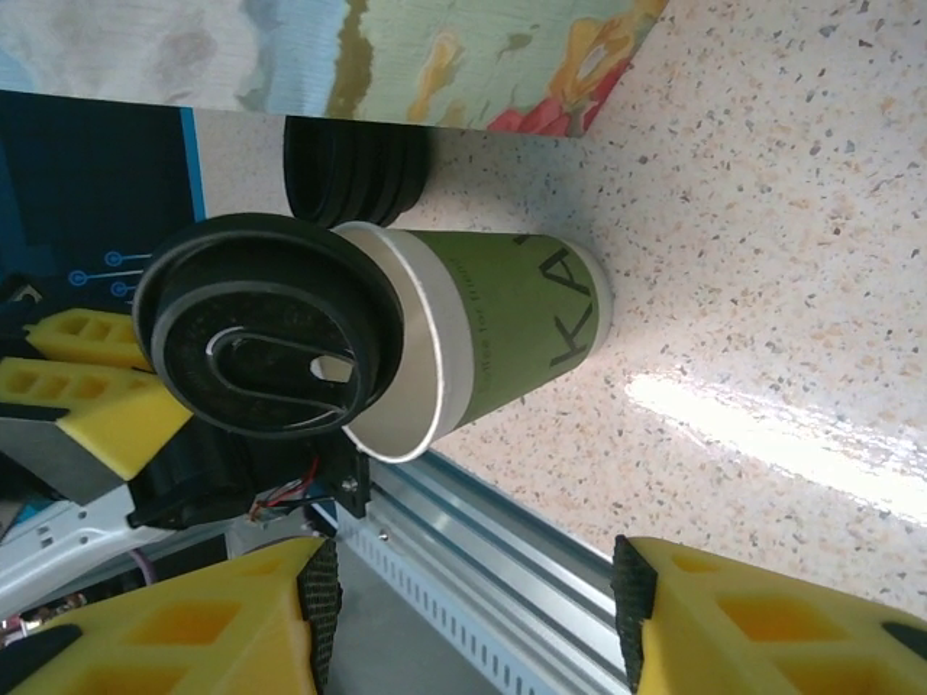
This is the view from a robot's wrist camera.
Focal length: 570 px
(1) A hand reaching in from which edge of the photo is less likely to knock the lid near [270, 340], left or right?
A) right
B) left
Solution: A
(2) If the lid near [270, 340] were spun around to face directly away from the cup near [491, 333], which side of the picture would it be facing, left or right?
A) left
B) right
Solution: A
